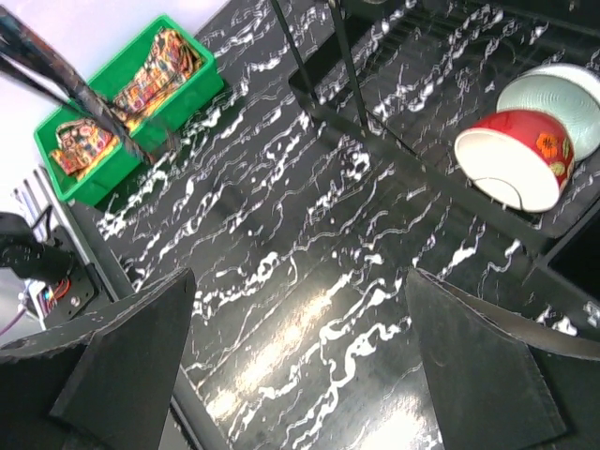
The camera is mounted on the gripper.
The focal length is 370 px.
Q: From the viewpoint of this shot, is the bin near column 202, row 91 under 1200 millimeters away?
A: Yep.
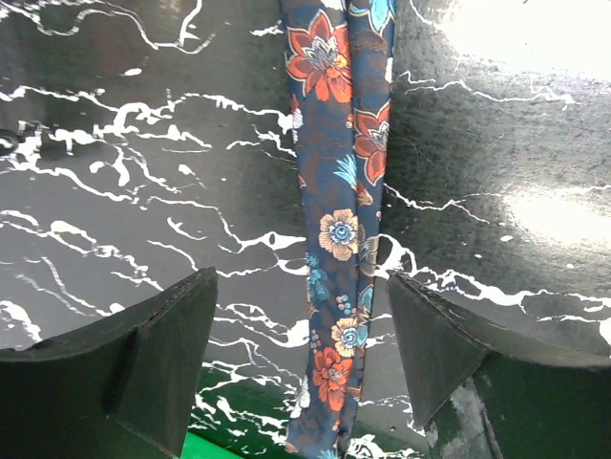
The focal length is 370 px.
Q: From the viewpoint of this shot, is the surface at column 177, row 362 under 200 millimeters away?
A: Yep.
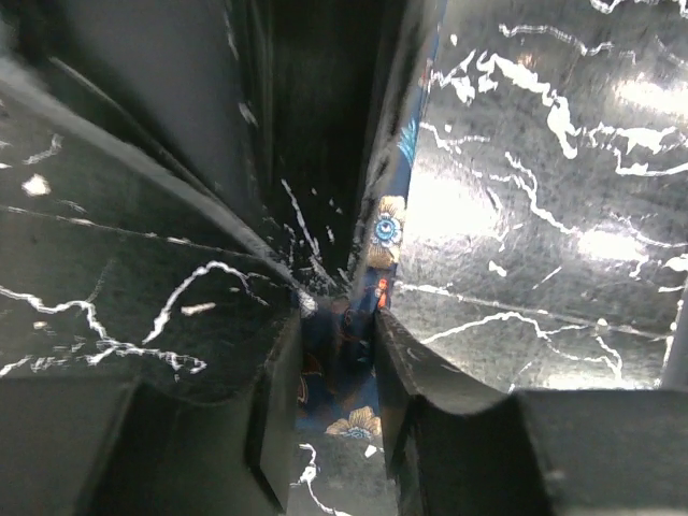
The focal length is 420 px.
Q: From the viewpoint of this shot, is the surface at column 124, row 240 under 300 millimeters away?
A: Yep.
